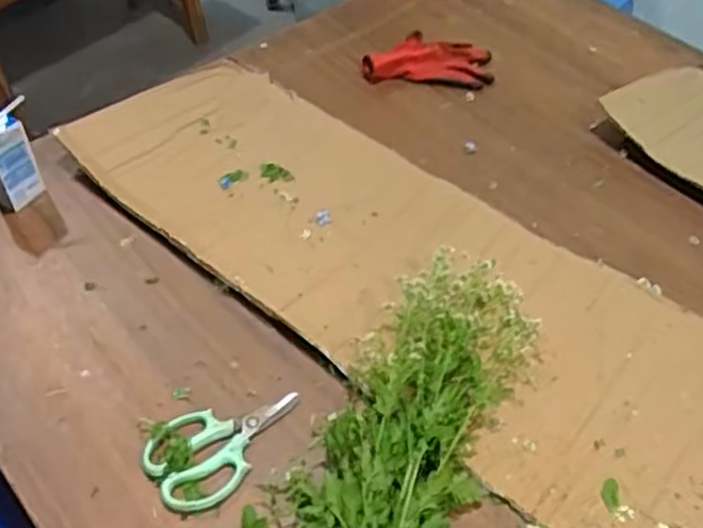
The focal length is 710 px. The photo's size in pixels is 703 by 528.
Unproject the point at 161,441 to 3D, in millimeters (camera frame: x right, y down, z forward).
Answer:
(-177, 165, 658)

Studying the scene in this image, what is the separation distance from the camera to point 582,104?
3.759 feet

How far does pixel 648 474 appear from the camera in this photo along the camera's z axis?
0.679m

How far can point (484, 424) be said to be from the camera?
27.32 inches

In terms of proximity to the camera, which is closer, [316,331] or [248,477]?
[248,477]

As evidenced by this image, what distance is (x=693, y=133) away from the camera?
1.080 meters

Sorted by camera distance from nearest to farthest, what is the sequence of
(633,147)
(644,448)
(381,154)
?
1. (644,448)
2. (381,154)
3. (633,147)

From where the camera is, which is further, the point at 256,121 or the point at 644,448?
the point at 256,121

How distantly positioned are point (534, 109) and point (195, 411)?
72.5cm

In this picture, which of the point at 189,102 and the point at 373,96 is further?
the point at 373,96

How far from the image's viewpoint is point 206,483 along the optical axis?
64.7cm

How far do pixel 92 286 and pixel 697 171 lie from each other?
2.748 feet

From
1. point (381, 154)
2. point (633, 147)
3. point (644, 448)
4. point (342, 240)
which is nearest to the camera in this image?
point (644, 448)

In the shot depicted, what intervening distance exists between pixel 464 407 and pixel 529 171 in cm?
43.5

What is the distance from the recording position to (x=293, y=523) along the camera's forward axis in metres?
0.622

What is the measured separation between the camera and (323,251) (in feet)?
2.731

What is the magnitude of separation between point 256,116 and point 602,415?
586mm

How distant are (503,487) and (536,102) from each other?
679 millimetres

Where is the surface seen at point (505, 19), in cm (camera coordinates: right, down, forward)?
(30.7, -48.7, 140.7)

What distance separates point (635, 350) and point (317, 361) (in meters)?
0.344

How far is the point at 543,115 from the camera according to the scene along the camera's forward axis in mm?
1101

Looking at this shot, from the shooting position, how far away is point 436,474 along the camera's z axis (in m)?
0.620

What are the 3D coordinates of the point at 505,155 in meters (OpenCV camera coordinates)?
(0.221, -0.155, 1.013)
